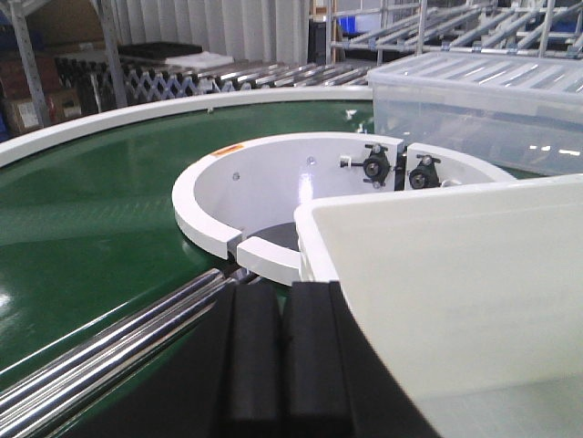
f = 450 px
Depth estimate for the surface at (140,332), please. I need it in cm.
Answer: 55.8 centimetres.
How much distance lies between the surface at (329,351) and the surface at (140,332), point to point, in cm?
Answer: 51.9 centimetres.
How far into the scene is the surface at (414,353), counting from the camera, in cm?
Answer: 41.8 centimetres.
